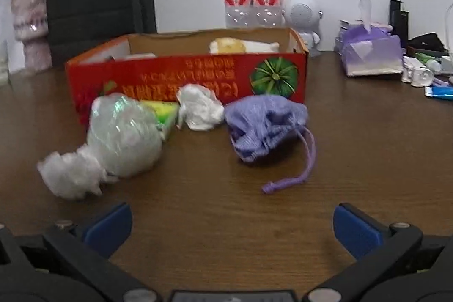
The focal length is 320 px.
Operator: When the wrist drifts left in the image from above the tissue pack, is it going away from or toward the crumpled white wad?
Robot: toward
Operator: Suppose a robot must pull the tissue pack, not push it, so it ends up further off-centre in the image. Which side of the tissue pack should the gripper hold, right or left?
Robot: right
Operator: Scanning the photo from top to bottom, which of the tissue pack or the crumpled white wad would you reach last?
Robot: the crumpled white wad
